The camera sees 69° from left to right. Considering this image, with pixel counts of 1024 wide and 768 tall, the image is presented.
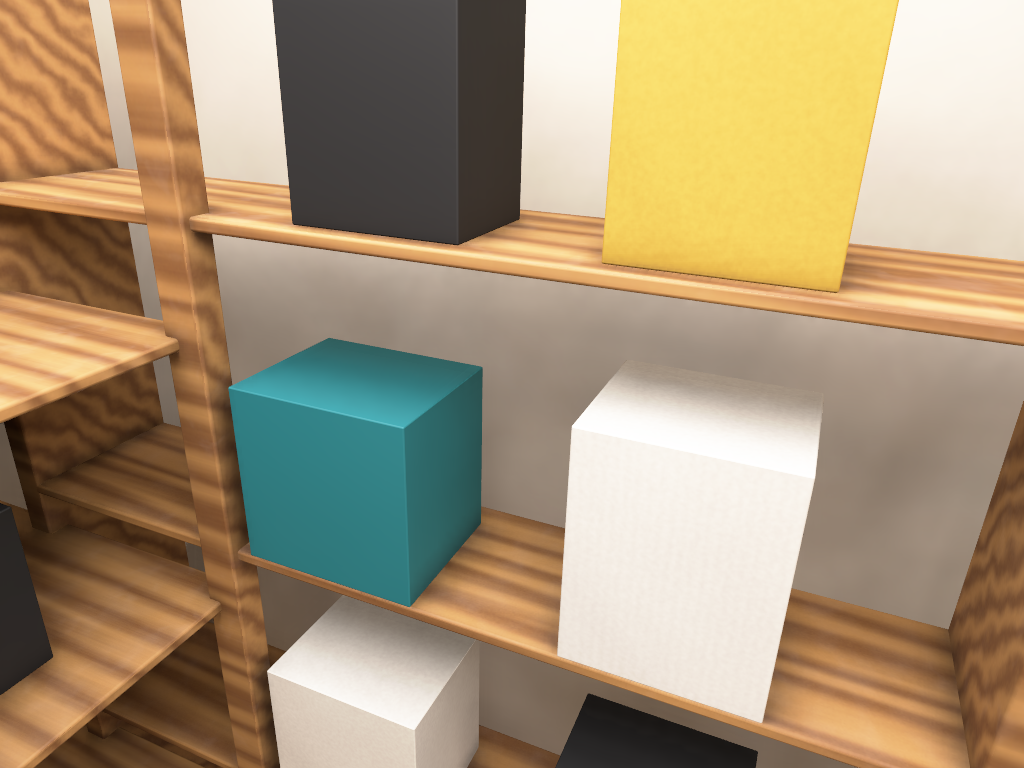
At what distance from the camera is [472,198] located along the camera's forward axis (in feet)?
2.156

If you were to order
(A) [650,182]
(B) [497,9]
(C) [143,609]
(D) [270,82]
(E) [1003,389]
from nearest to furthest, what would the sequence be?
(A) [650,182] < (B) [497,9] < (E) [1003,389] < (C) [143,609] < (D) [270,82]

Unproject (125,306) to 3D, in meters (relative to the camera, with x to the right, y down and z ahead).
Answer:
(-0.572, -0.115, 1.096)

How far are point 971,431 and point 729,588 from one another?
0.440 metres

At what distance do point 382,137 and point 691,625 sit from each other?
0.511 m

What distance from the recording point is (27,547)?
1.019 meters

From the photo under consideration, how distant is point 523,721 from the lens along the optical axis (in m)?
1.348

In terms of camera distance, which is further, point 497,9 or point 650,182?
point 497,9

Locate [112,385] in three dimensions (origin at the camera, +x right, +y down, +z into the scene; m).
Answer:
(-0.594, 0.002, 1.100)

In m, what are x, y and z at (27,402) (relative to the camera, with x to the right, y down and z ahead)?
(-0.423, 0.016, 0.647)

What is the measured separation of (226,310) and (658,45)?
0.969m

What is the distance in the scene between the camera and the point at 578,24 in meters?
0.885

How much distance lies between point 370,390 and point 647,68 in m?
0.434

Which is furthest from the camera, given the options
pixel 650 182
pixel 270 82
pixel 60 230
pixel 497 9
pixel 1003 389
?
pixel 270 82

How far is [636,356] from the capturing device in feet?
3.303

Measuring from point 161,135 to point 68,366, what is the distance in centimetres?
23.8

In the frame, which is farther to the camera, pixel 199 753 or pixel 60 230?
pixel 199 753

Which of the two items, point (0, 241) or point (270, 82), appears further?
point (270, 82)

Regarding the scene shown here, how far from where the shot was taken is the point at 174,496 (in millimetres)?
1000

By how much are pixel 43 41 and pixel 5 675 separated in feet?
2.450

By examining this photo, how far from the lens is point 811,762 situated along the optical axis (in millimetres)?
1128

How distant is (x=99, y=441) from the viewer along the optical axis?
1.097 m

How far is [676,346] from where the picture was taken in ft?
3.212
